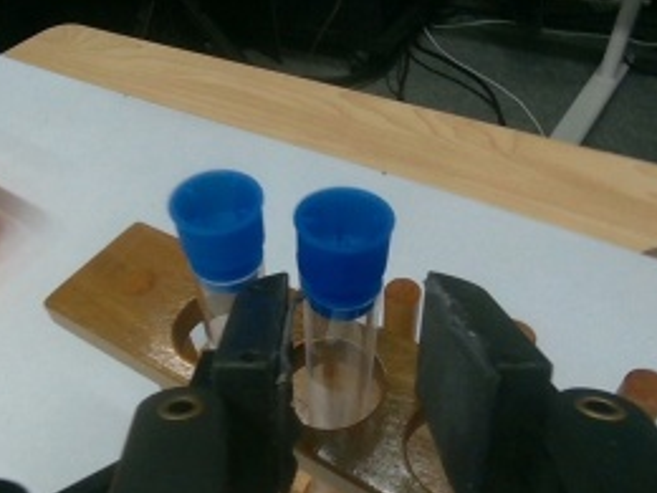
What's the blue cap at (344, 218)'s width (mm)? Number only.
14
